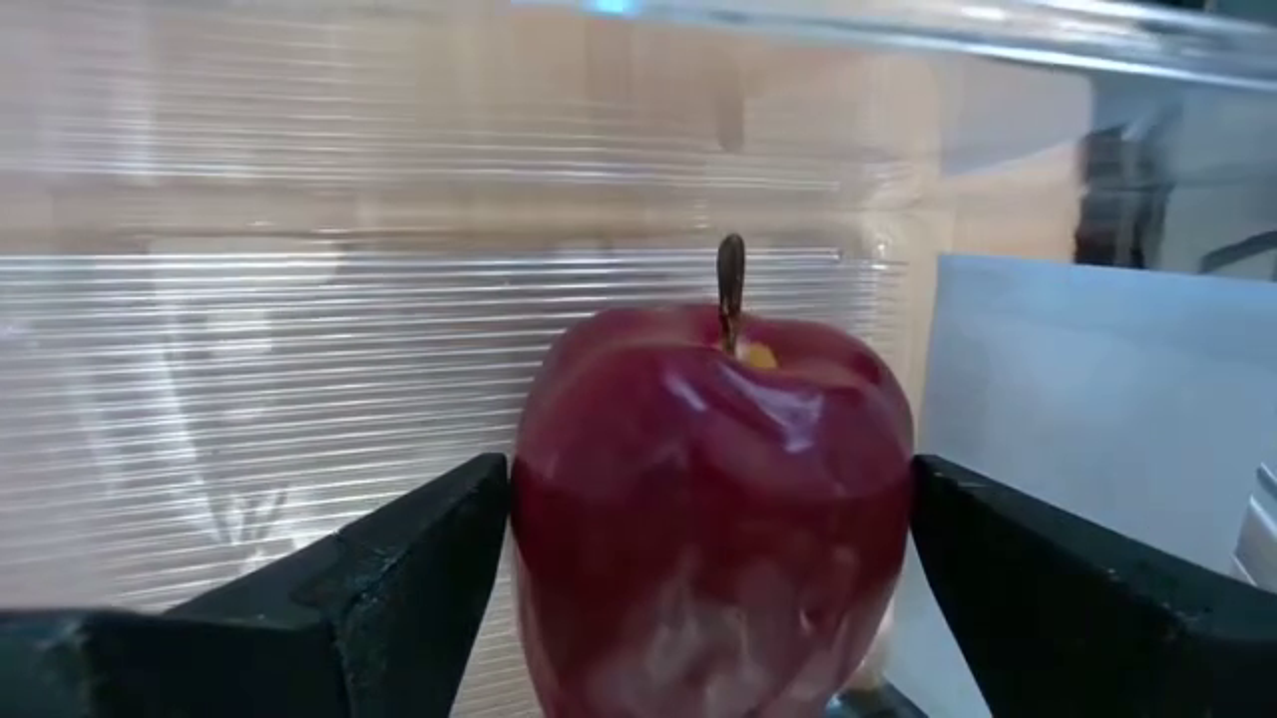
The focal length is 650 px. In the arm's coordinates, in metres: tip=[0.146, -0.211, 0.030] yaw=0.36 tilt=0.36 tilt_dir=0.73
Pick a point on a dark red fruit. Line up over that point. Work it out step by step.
Dark red fruit: pixel (711, 529)
Where the gripper would land: (703, 478)
Offset right in the image ≈ -0.008 m
Offset up in the image ≈ 0.002 m
Image right, in the arm's axes = (cos(yaw), sin(yaw)) = (cos(0.36), sin(0.36)) = (0.936, 0.352)
Image up, in the arm's axes = (-sin(yaw), cos(yaw)) = (-0.352, 0.936)
Move = offset right · image right + offset up · image up = -0.008 · (0.936, 0.352) + 0.002 · (-0.352, 0.936) = (-0.008, -0.001) m
Target = tip + move = (0.146, -0.211) + (-0.008, -0.001) = (0.138, -0.212) m
Length of the move = √((-0.008)² + (-0.001)²) = 0.008 m
Lined up before moving (within 0.02 m)? 0.008 < 0.02, so yes
